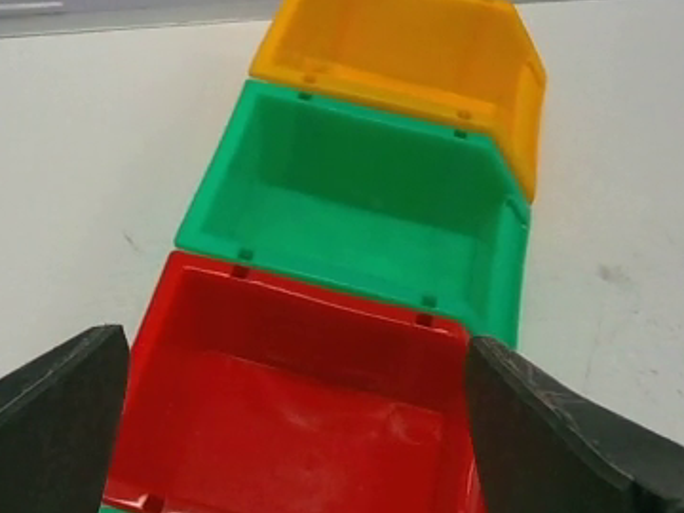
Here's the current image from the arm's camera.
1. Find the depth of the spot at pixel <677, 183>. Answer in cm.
52 centimeters
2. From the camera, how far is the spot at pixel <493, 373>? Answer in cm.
13 centimeters
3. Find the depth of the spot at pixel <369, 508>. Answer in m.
0.37 meters
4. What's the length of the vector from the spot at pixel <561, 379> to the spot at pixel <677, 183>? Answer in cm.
19 centimeters
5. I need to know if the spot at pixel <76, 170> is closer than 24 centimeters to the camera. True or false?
false
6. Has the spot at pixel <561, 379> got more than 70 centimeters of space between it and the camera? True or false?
false
